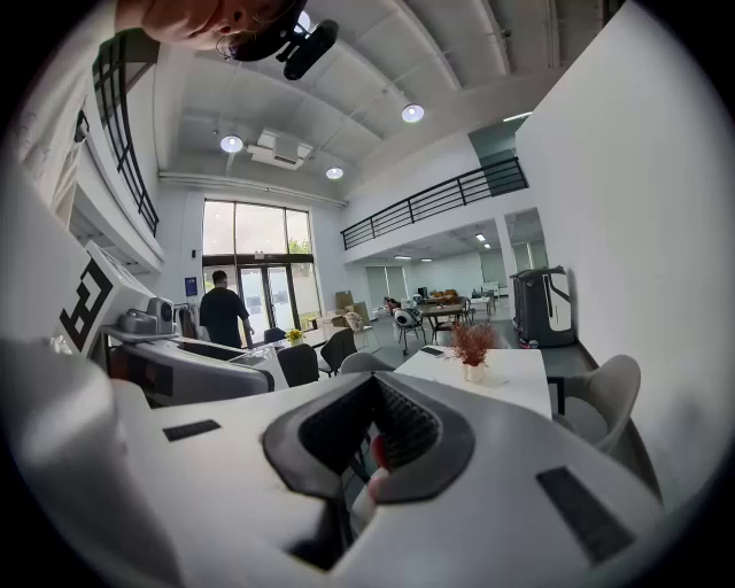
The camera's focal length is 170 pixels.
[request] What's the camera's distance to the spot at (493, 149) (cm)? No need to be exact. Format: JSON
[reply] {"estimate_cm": 324}
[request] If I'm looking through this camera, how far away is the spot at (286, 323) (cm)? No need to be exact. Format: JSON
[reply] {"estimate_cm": 511}
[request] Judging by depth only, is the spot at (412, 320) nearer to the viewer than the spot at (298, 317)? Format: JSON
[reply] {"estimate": true}
